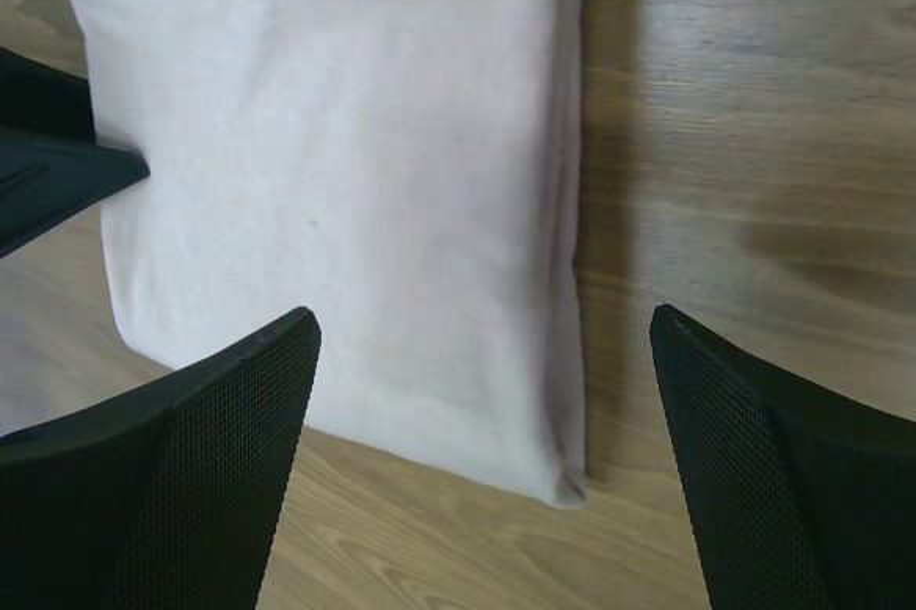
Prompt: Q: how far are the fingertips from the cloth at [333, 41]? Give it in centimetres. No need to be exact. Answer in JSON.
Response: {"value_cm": 10}

